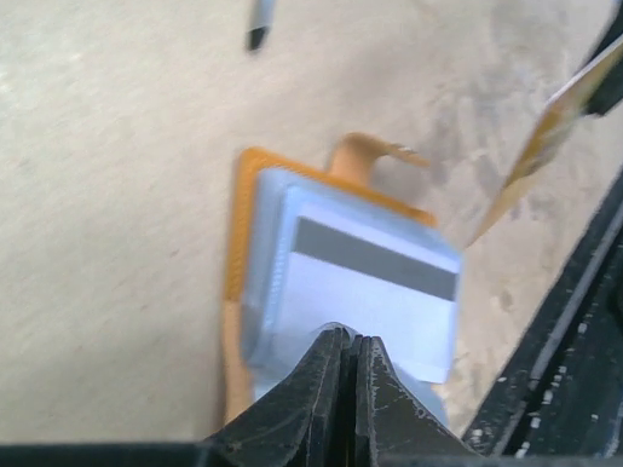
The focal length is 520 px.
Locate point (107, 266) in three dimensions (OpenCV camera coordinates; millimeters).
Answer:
(-61, 10, 165)

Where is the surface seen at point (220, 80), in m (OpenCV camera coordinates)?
(-0.034, -0.058, 0.207)

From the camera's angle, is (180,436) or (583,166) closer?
(180,436)

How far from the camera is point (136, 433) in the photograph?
156mm

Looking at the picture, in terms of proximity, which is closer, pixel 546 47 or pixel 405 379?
pixel 405 379

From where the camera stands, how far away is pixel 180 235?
18.1cm

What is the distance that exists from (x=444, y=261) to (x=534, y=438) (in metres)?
0.124

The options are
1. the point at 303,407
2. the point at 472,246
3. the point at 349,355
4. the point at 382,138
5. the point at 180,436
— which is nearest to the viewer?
the point at 303,407

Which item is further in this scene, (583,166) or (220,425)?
(583,166)

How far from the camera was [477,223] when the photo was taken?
286 mm

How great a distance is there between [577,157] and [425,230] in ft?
0.768

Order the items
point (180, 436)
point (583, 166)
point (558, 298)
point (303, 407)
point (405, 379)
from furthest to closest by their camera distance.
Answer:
point (583, 166), point (558, 298), point (405, 379), point (180, 436), point (303, 407)

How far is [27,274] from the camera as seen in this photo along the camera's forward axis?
152 mm

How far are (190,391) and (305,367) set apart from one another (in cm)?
7.2

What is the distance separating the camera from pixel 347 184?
229mm

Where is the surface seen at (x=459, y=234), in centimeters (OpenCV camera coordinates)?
(8.0, 0.0, 27.3)

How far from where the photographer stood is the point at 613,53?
0.168 metres

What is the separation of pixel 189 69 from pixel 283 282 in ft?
0.287

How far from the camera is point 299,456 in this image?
65 millimetres

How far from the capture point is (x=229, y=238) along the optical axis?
19.1cm

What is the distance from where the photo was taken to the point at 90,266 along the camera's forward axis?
16.2cm

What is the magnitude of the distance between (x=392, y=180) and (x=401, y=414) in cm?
17.9
